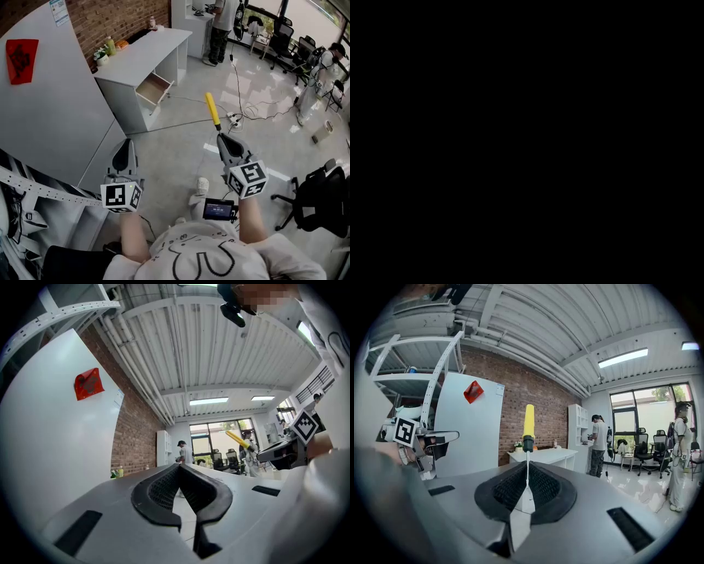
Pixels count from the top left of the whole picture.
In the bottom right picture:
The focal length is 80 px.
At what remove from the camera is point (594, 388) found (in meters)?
2.472

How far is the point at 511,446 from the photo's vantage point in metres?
1.371

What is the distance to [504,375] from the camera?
1.354 metres

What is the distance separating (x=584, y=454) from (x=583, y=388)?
1981mm

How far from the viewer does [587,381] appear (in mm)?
2332

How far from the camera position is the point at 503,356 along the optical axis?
134.1 centimetres

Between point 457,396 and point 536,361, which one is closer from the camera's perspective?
point 457,396

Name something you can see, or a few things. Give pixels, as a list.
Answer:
- screwdriver [528,428]

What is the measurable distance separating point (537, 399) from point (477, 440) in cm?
144.2

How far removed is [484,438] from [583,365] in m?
2.728

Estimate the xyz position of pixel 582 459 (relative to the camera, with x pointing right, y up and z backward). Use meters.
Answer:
(1.383, -0.924, -1.766)

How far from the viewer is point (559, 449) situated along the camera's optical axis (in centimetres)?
165.7

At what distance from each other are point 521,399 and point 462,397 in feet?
3.572

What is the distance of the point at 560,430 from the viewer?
209.3cm

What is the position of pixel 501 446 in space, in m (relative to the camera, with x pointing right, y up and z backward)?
(-0.427, -0.389, -1.281)

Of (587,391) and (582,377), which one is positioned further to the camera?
(587,391)

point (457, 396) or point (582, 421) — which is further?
point (582, 421)

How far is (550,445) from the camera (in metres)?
1.875
